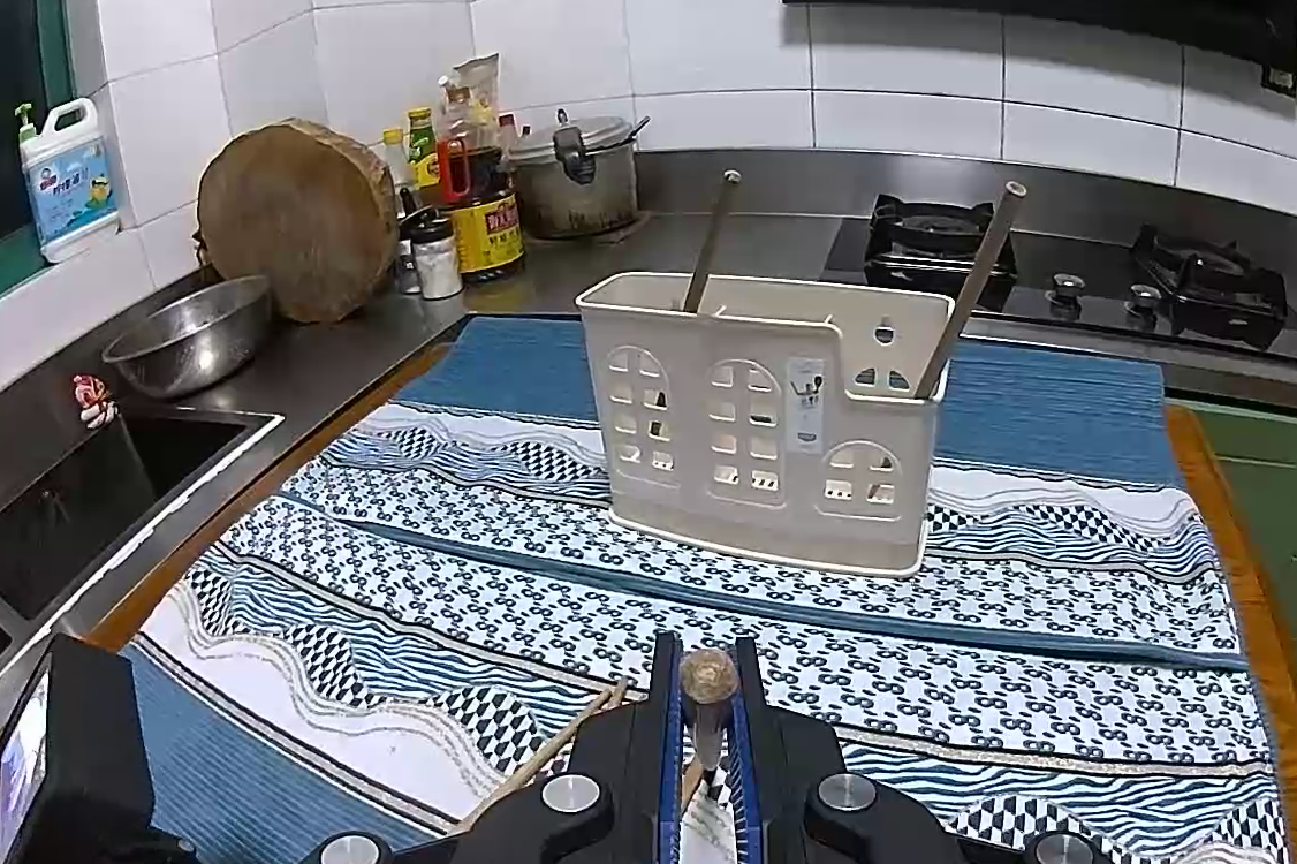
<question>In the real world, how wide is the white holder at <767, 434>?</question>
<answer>18.6 cm</answer>
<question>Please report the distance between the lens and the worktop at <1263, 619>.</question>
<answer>31.9 cm</answer>
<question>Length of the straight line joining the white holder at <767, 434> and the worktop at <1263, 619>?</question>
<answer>32.5 cm</answer>
